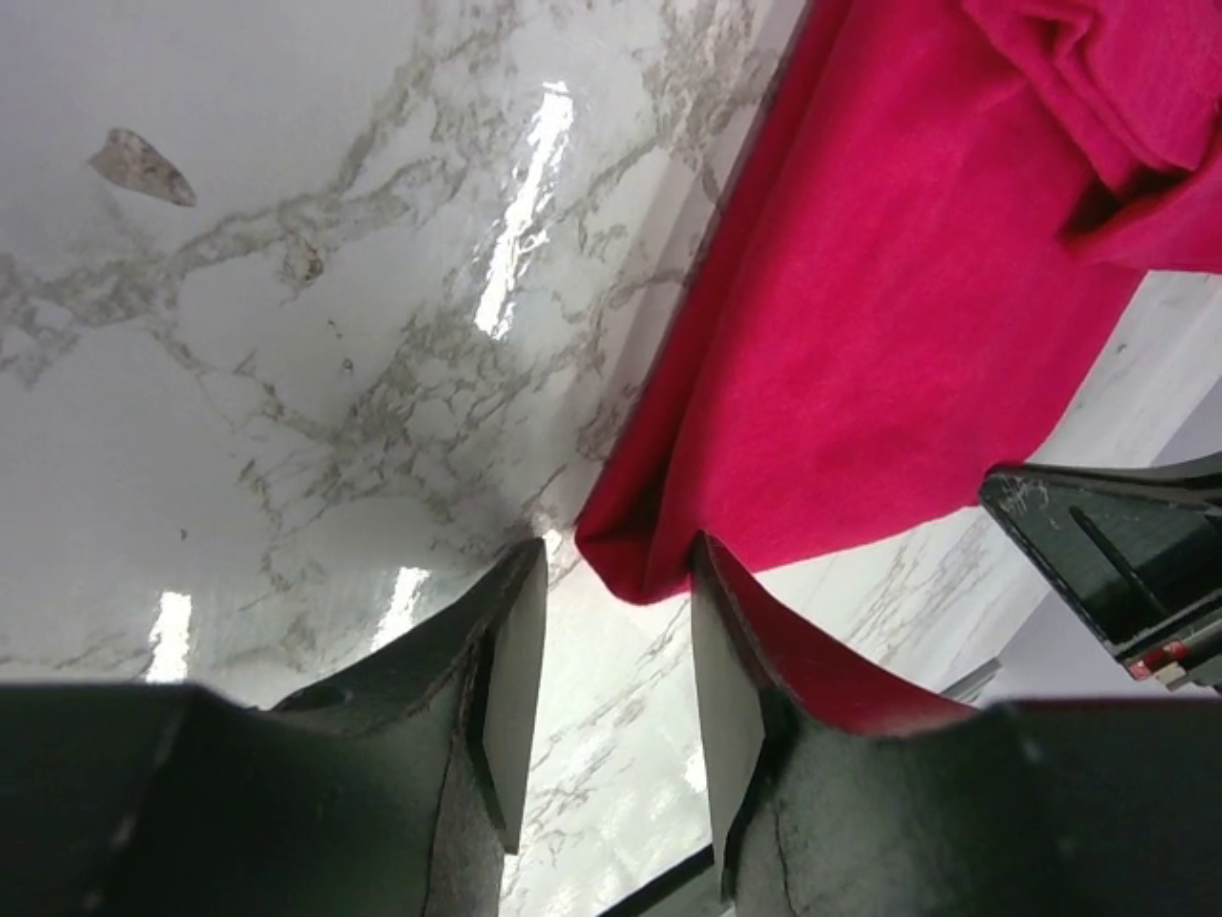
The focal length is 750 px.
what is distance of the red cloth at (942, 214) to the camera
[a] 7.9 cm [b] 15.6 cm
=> b
